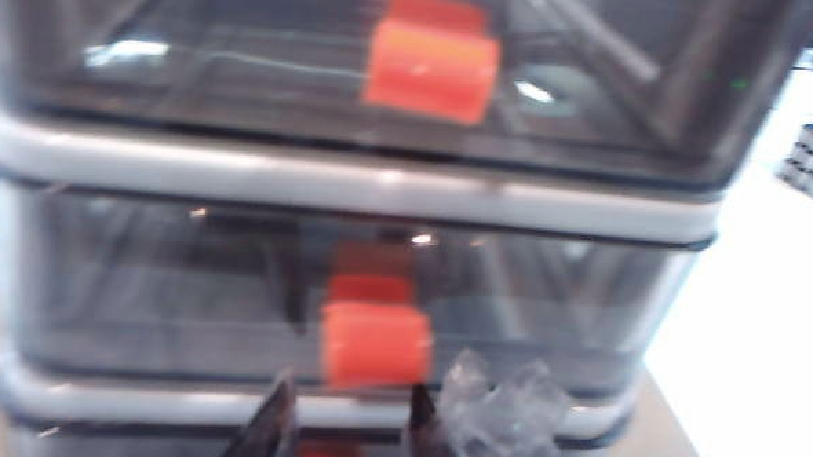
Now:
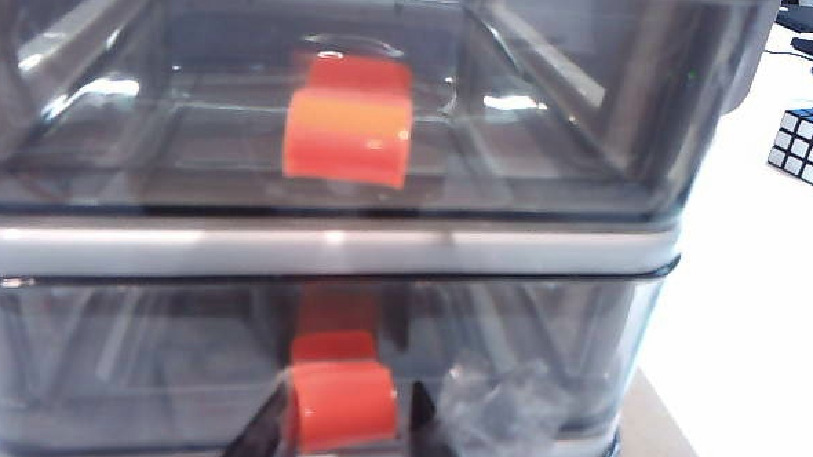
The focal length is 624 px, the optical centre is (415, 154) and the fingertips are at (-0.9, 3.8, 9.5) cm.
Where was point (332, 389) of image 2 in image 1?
[364, 329]
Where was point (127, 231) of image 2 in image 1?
[187, 149]
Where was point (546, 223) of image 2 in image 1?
[598, 183]
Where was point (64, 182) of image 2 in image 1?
[122, 98]
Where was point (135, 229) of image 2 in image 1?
[195, 147]
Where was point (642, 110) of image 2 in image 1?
[702, 79]
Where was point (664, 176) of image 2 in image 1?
[715, 151]
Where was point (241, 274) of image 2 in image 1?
[291, 204]
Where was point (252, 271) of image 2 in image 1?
[303, 202]
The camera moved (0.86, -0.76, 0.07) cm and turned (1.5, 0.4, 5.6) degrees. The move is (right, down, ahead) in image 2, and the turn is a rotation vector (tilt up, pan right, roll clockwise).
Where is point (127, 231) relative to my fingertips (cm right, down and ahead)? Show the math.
In image 1: (187, 149)
Lens distortion: small
With the camera's turn undone = (187, 149) rotated by (-1.5, -0.4, -5.6) degrees = (183, 188)
Shift in x = 183 - 127 = 56 px
Pixels from centre = 183 - 415 = -232 px
Depth = (focal length · move right - pixels from centre · move ahead) / shift = (624 · 0.86 - (-232) · 0.07) / 56 = (536.64 - (-16.24)) / 56 = 552.88 / 56 = 9.9 cm
Right of the camera = (x - centre x) · depth / focal length = (127 - 415) · 9.9 / 624 = -4.6 cm
Down from the camera = (y - centre y) · depth / focal length = (231 - 154) · 9.9 / 624 = 1.2 cm
Offset = (right, down, depth) - fingertips = (-4.6, 1.2, 9.9) - (-0.9, 3.8, 9.5) = (-3.7, -2.6, 0.4) cm
Between the fingers? no
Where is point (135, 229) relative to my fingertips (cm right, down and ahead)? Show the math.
In image 1: (195, 147)
Lens distortion: small
With the camera's turn undone = (195, 147) rotated by (-1.5, -0.4, -5.6) degrees = (191, 185)
Shift in x = 191 - 135 = 56 px
Pixels from centre = 191 - 415 = -224 px
Depth = (focal length · move right - pixels from centre · move ahead) / shift = (624 · 0.86 - (-224) · 0.07) / 56 = (536.64 - (-15.68)) / 56 = 552.32 / 56 = 9.9 cm
Right of the camera = (x - centre x) · depth / focal length = (135 - 415) · 9.9 / 624 = -4.4 cm
Down from the camera = (y - centre y) · depth / focal length = (229 - 154) · 9.9 / 624 = 1.2 cm
Offset = (right, down, depth) - fingertips = (-4.4, 1.2, 9.9) - (-0.9, 3.8, 9.5) = (-3.5, -2.6, 0.4) cm
Between the fingers? no
